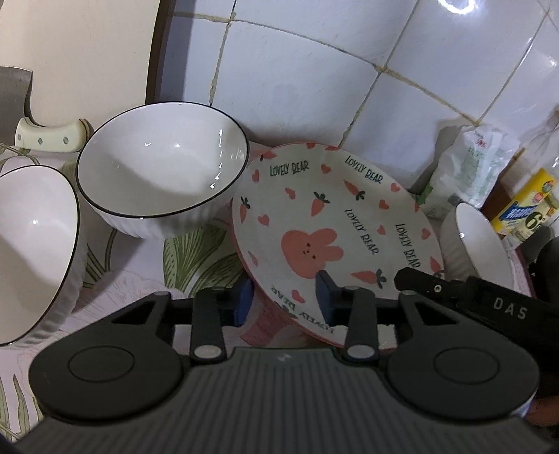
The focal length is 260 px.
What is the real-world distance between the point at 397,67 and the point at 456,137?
0.121m

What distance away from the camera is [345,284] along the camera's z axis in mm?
202

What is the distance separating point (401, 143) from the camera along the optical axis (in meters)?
0.274

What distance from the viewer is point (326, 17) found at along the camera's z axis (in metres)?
0.174

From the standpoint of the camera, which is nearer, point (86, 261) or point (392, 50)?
point (86, 261)

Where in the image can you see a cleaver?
(45, 140)

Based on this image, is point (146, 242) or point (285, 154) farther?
point (285, 154)

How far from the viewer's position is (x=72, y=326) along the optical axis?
0.386 feet

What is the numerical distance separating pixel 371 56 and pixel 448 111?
113 millimetres

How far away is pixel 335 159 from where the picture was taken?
261mm

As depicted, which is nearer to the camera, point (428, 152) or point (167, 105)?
point (167, 105)

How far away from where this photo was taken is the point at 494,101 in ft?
0.690

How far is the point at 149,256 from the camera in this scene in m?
0.167

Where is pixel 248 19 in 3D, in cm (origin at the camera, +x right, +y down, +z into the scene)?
(-3.0, -17.1, 17.7)

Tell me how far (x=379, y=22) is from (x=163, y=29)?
0.593 ft

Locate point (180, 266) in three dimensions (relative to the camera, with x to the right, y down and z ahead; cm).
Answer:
(-7.2, 3.4, 17.2)

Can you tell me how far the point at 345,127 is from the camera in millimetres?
264

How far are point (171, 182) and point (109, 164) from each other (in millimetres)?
59

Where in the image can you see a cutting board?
[77, 59]
